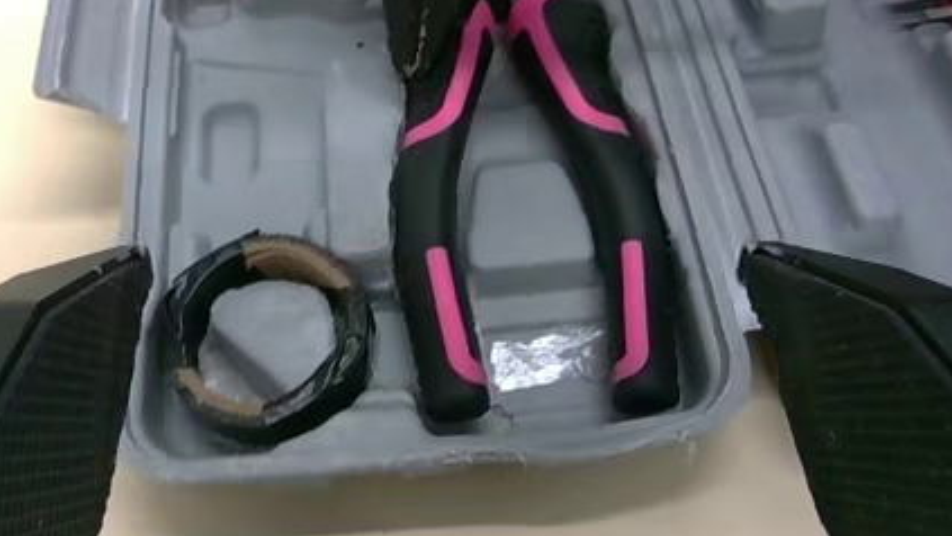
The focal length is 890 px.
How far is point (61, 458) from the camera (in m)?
0.075
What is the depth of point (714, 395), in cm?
16.2
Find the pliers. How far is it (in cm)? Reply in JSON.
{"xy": [550, 28], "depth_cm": 20.5}
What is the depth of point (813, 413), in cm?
8.9
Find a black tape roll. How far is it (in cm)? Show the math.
Location: (259, 257)
Edges: (171, 385), (361, 291)
Span in pixels = √((361 - 171)² + (385 - 291)²) = 212 px
Physical span ≈ 4.2 cm
Depth = focal length · physical span / span in pixels = 890 · 4.2 / 212 = 17.6 cm
